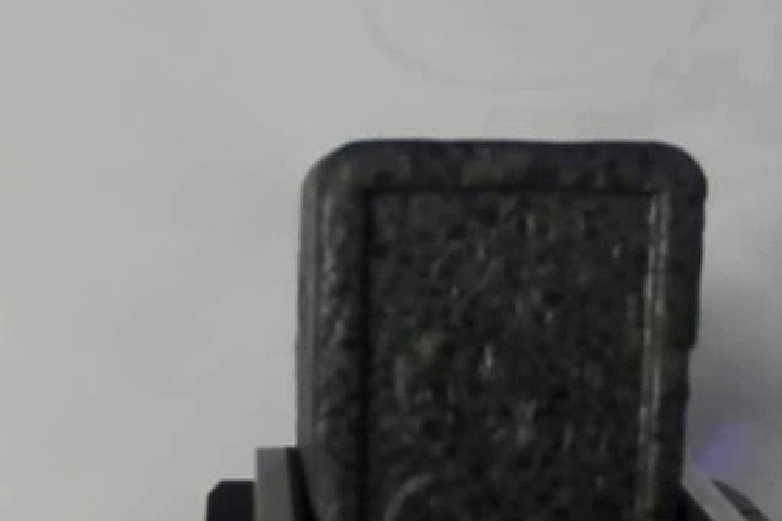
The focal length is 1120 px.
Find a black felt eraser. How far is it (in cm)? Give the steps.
Location: (499, 254)
Endpoints: (298, 429), (682, 450)
Apparent size = √((682 - 298)² + (450 - 429)²) = 385 px
Real size ≈ 5.0 cm
Depth = focal length · real size / apparent size = 1120 · 5.0 / 385 = 14.5 cm
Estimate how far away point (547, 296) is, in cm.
14.4
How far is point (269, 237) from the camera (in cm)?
25.9
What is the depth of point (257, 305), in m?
0.248
